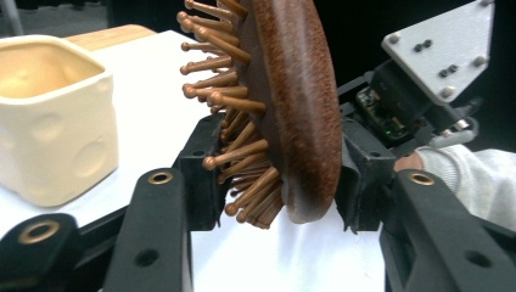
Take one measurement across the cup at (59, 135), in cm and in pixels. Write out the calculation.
Real span ≈ 13.7 cm
Edge pixels: (59, 38), (59, 203)
Span in pixels = 203 − 38 = 165 px
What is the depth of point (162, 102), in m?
0.374
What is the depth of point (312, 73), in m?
0.065
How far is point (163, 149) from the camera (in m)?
0.309
